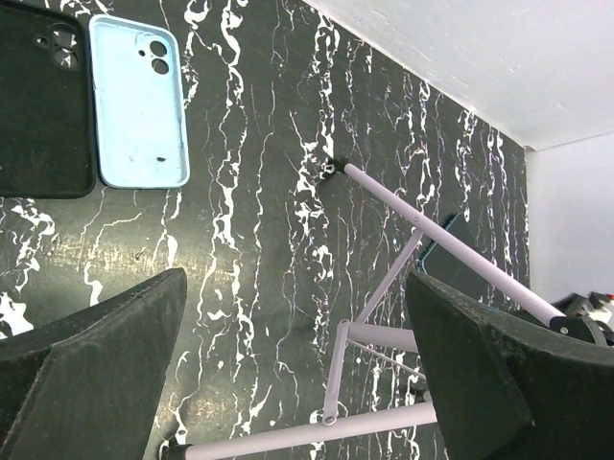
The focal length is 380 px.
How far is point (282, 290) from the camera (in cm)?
41.4
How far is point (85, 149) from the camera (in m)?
0.31
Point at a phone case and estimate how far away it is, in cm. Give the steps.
Position in the image: (135, 55)
Opposite edges: (132, 21), (146, 188)
Size in the image = sqrt((146 - 132)^2 + (188 - 21)^2) = 168 px
Real size ≈ 15.4 cm
Distance = focal length * real size / size in the image = 380 * 15.4 / 168 = 34.8 cm
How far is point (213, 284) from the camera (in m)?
0.37
